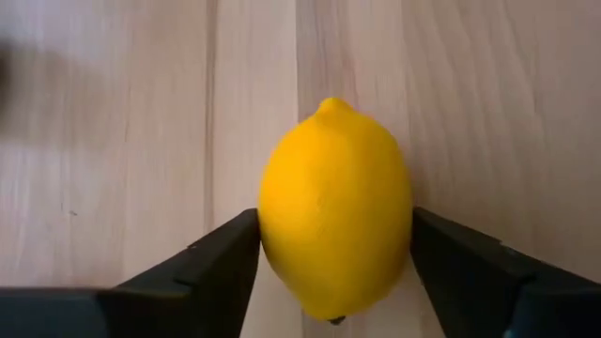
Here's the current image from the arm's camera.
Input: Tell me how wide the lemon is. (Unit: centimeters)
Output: 5.2 centimeters
